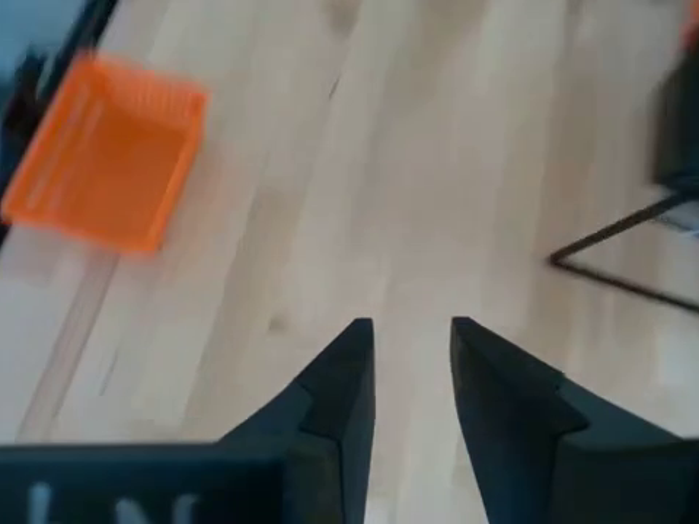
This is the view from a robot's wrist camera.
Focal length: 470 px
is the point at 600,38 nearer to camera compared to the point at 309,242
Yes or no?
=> no
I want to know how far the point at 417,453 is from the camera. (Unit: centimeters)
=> 40.5
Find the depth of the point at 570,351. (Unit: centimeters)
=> 45.1
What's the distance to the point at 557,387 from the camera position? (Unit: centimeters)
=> 7.0
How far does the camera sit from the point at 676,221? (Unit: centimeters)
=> 33.0
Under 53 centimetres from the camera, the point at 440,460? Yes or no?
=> yes
